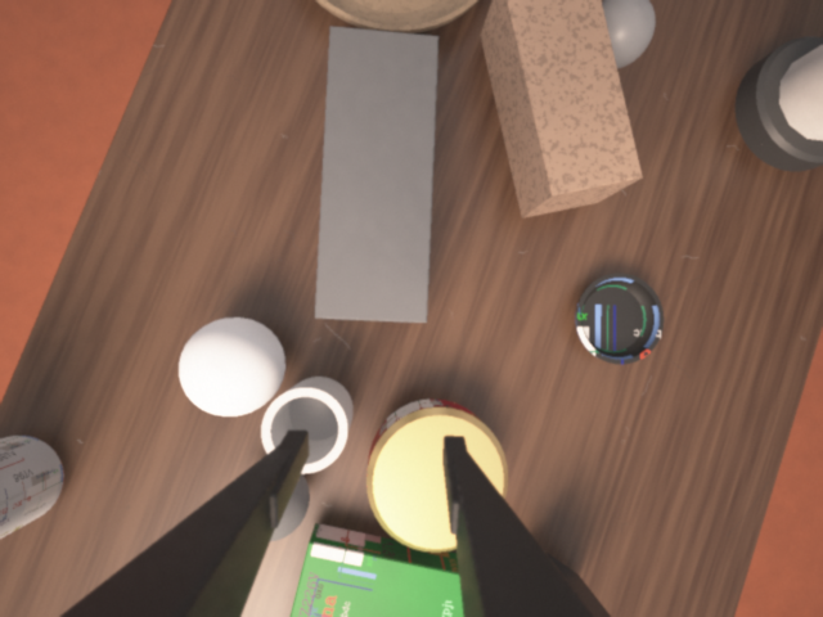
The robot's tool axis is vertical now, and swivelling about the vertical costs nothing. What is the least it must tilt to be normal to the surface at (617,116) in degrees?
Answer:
0°
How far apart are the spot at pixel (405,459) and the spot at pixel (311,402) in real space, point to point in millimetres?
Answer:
73 mm
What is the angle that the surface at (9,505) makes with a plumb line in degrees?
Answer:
0°
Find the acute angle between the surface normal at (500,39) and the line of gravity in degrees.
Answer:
90°
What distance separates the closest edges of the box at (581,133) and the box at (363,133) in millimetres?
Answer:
41 mm
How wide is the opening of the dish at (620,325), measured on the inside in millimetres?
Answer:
55 mm
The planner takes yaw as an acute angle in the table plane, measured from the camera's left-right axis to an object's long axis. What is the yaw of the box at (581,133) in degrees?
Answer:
77°
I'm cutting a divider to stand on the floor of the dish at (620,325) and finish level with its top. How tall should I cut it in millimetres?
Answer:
9 mm
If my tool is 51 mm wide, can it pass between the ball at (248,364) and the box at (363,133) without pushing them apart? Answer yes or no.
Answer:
no
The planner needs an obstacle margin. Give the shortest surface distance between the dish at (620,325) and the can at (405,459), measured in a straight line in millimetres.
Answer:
85 mm
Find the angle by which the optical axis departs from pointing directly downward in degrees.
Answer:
5°
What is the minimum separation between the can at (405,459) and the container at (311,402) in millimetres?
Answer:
17 mm
